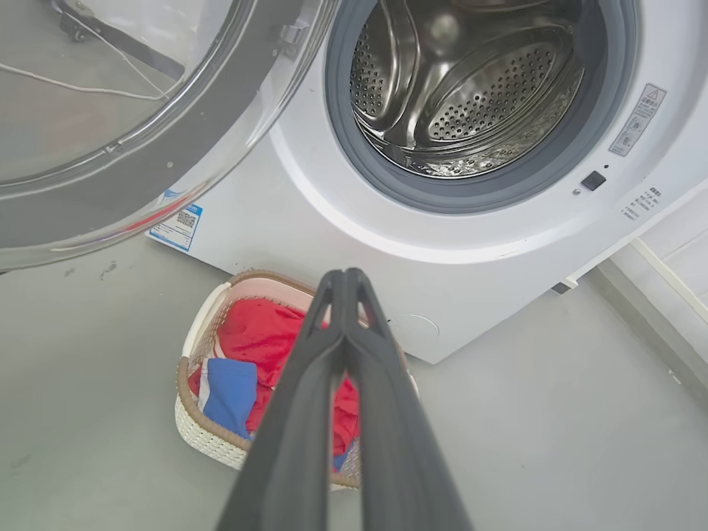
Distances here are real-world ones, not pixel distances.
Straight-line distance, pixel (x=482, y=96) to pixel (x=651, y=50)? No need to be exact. 0.43 meters
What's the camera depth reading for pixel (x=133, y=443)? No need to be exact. 0.45 meters
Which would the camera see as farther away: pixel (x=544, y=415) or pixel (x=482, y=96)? Pixel (x=544, y=415)
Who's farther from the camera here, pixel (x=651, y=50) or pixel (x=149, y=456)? Pixel (x=149, y=456)
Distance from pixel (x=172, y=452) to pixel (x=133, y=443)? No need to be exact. 0.05 meters
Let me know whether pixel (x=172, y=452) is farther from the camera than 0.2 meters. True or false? True
